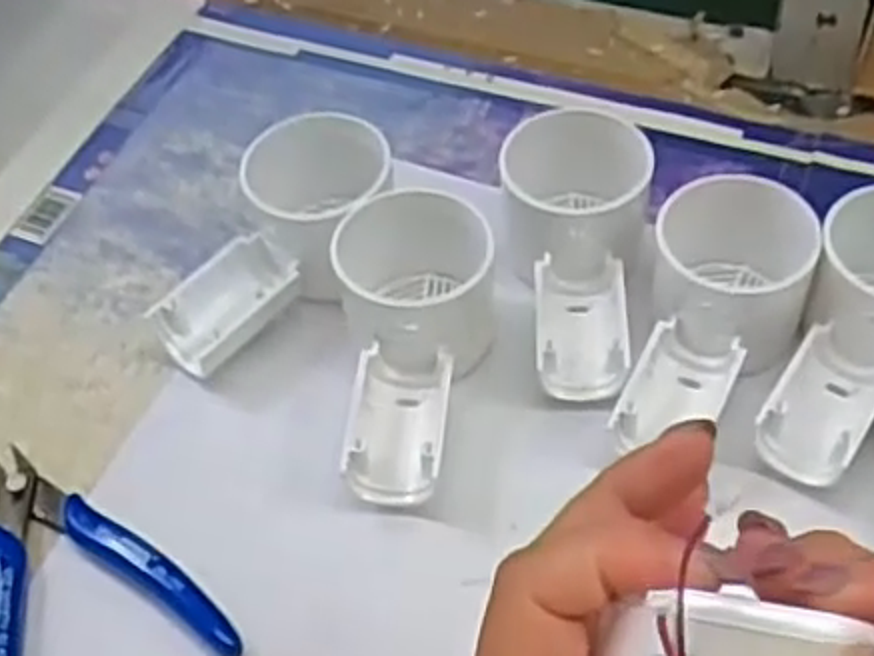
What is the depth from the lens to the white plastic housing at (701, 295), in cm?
43.8
